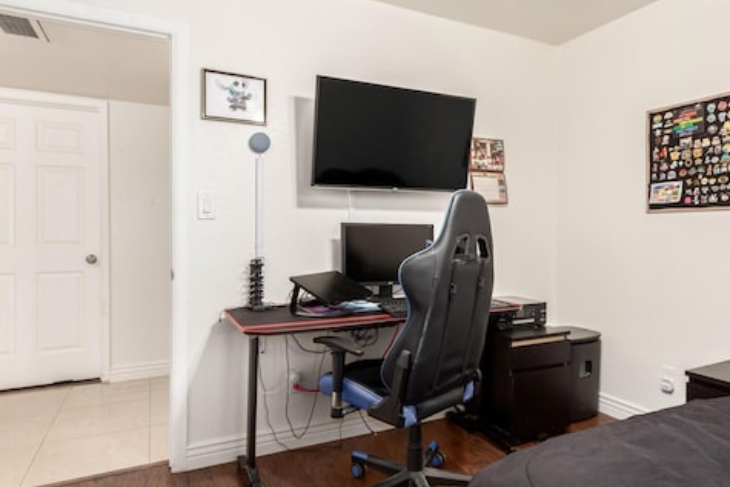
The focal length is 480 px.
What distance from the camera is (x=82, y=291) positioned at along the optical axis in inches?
143

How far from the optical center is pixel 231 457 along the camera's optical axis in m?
2.42

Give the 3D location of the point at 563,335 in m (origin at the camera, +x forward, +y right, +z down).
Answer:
(2.63, 1.11, 0.52)

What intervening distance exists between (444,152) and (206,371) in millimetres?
1729

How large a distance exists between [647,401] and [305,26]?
9.20 ft

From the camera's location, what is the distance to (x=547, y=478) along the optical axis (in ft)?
2.88

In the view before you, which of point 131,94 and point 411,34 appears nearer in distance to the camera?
point 411,34

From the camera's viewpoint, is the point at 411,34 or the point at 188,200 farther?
the point at 411,34

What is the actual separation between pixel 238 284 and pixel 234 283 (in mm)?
24

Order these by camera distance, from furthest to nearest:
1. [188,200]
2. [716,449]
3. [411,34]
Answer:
1. [411,34]
2. [188,200]
3. [716,449]

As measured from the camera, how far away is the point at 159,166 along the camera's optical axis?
12.4ft

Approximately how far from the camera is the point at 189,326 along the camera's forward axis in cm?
232

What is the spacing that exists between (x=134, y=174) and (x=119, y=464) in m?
2.17

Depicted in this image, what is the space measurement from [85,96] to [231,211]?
2020 millimetres

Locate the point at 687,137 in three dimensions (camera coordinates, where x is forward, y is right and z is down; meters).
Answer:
(2.42, 1.69, -0.55)

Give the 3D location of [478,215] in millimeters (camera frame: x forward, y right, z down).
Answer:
(1803, 435, -106)

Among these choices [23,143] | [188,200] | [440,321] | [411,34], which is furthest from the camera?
[23,143]

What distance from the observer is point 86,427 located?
280cm

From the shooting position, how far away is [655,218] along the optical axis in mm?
2598

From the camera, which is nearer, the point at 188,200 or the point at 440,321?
the point at 440,321

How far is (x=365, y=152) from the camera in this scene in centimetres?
251

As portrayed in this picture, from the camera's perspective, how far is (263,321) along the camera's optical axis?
2.00m

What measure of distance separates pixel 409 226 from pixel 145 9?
1636mm
